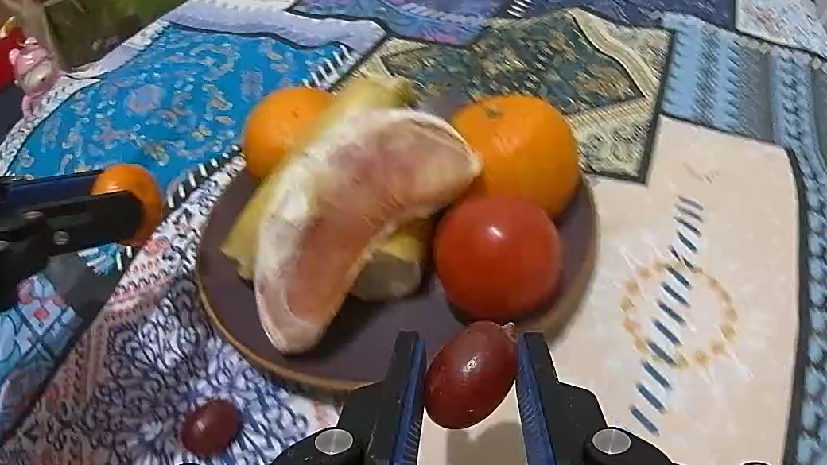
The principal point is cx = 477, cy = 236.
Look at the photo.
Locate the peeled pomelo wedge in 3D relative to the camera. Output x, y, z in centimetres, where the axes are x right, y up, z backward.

(-4.1, 0.6, -17.8)

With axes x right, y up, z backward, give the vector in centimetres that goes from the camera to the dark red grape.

(0.1, -3.2, -10.5)

